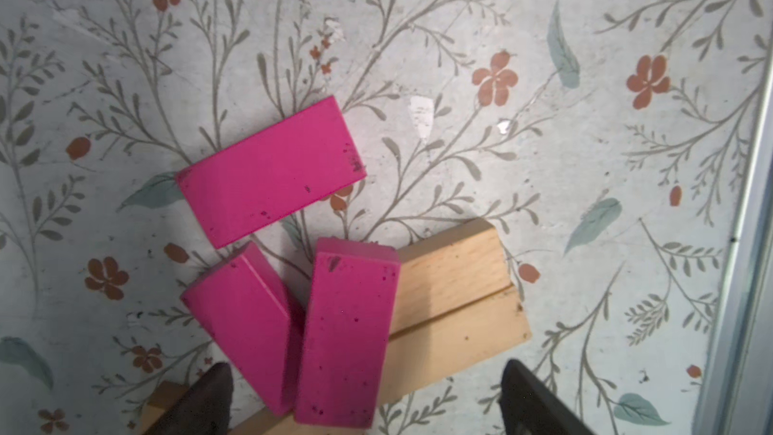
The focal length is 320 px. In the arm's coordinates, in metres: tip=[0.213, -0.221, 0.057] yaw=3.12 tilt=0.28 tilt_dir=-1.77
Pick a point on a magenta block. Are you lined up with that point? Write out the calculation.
Magenta block: at (357, 270)
Going straight down, the gripper lands at: (362, 344)
Gap right in the image ≈ -0.002 m
Gap up in the image ≈ 0.025 m
Image right, in the arm's axes = (cos(yaw), sin(yaw)) = (cos(3.12), sin(3.12)) = (-1.000, 0.022)
Image up, in the arm's axes = (-sin(yaw), cos(yaw)) = (-0.022, -1.000)
Move = gap right × image right + gap up × image up = -0.002 × (-1.000, 0.022) + 0.025 × (-0.022, -1.000) = (0.001, -0.025) m
Goal = tip + move = (0.213, -0.221) + (0.001, -0.025) = (0.214, -0.246) m
Distance to move = √(0.001² + (-0.025)²) = 0.025 m
Lined up (within 0.02 m)? 0.025 ≥ 0.02, so no
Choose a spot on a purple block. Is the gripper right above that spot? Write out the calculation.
Purple block: at (290, 165)
Going straight down, the gripper lands at: (362, 344)
Gap right in the image ≈ -0.023 m
Gap up in the image ≈ 0.056 m
Image right, in the arm's axes = (cos(yaw), sin(yaw)) = (cos(3.12), sin(3.12)) = (-1.000, 0.022)
Image up, in the arm's axes = (-sin(yaw), cos(yaw)) = (-0.022, -1.000)
Move = gap right × image right + gap up × image up = -0.023 × (-1.000, 0.022) + 0.056 × (-0.022, -1.000) = (0.022, -0.057) m
Goal = tip + move = (0.213, -0.221) + (0.022, -0.057) = (0.235, -0.278) m
Distance to move = √(0.022² + (-0.057)²) = 0.061 m
Lined up (within 0.02 m)? 0.061 ≥ 0.02, so no
